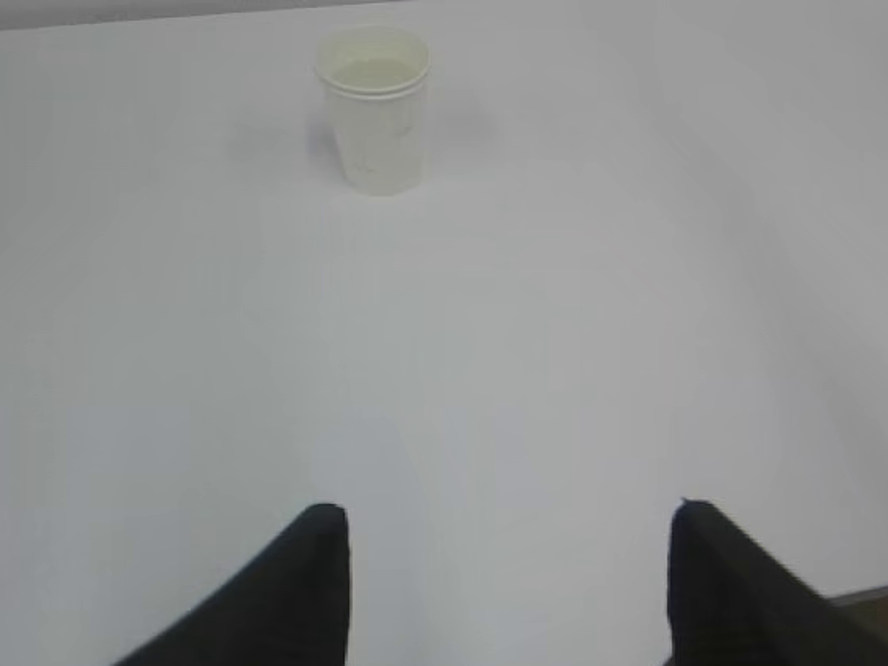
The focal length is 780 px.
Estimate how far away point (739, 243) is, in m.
0.51
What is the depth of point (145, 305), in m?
0.46
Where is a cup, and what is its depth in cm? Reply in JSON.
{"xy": [377, 108], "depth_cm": 47.1}
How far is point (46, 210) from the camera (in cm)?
50.9
